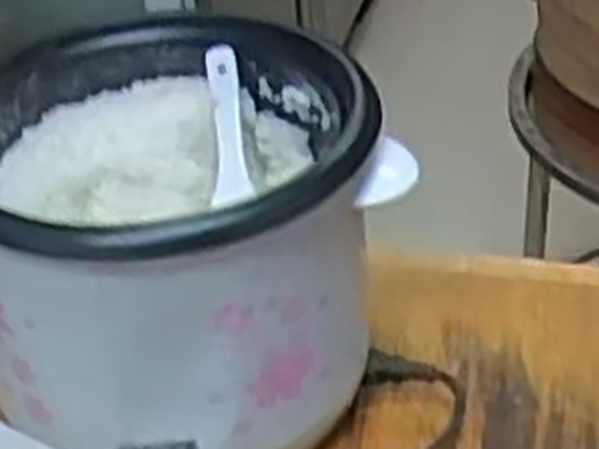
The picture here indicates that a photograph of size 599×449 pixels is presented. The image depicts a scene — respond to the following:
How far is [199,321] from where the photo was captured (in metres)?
0.752

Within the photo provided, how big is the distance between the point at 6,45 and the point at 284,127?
107.2 centimetres

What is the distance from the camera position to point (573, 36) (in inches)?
56.86

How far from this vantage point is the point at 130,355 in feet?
2.508

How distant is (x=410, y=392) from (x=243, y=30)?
0.938 feet

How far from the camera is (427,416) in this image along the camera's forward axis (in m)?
0.892

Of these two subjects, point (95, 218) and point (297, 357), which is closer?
point (297, 357)

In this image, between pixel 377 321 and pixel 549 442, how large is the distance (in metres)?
0.148

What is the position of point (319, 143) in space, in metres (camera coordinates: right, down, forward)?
(0.014, -0.056, 0.874)

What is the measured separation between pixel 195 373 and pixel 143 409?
0.041m

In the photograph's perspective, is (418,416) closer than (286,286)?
No

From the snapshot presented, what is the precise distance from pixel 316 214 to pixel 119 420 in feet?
0.620

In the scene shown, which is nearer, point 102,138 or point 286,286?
point 286,286

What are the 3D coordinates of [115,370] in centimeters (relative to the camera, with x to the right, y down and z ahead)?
(-11.3, 9.0, 76.9)

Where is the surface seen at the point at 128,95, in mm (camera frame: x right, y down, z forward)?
(-123, -93, 899)

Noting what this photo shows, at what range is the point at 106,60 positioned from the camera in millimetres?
896

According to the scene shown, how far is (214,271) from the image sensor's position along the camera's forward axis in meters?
0.730

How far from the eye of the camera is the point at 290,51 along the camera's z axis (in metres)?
0.886

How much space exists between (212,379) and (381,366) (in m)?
0.165

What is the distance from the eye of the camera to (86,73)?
891 mm

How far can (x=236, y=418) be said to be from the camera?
2.578 ft
